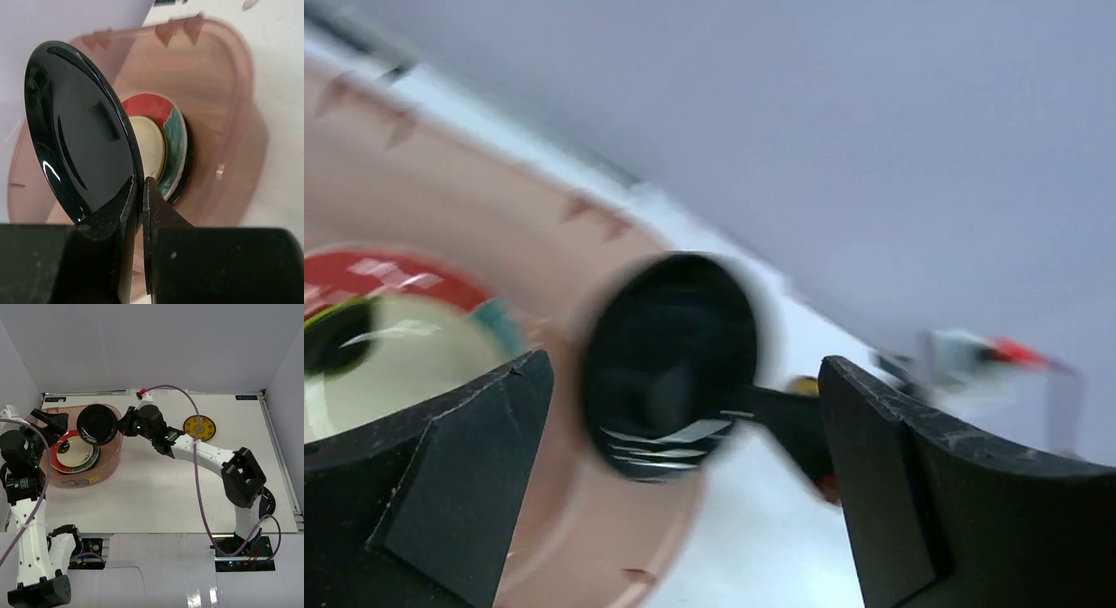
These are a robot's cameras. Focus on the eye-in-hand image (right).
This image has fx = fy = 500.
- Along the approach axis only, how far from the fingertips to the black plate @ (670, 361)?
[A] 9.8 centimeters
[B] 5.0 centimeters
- A
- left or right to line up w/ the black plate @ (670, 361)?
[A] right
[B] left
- B
